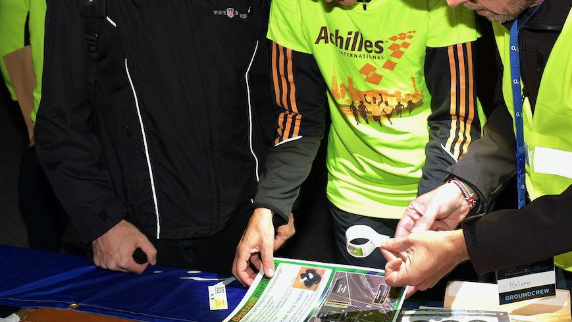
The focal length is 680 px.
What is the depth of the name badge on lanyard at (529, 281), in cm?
158.6
